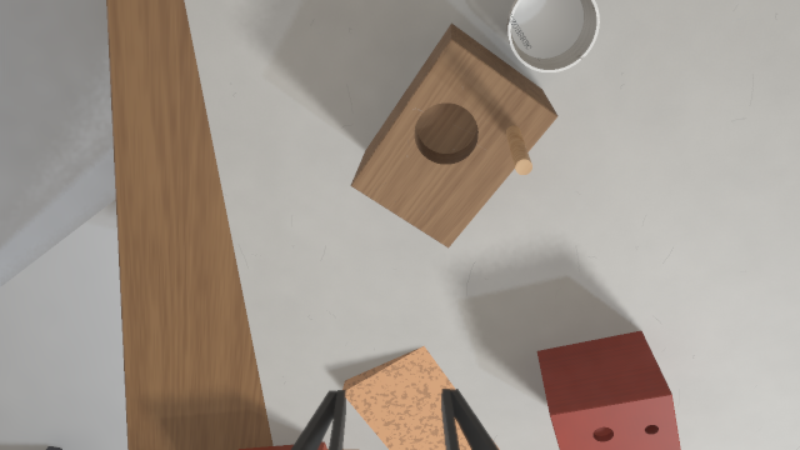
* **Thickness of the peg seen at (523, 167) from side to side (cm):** 0.6
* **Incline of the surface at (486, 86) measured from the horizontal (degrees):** 0
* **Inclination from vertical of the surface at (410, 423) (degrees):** 79
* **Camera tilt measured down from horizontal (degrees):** 63
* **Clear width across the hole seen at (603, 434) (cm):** 1.2
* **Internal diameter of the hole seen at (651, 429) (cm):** 0.8
